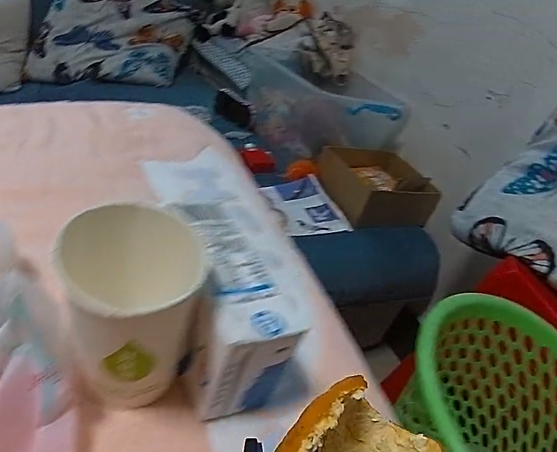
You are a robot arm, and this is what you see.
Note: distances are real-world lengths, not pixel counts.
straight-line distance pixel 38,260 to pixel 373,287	0.771 m
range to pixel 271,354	0.198 m
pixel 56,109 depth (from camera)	0.475 m
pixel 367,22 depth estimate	1.311 m
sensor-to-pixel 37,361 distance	0.175 m
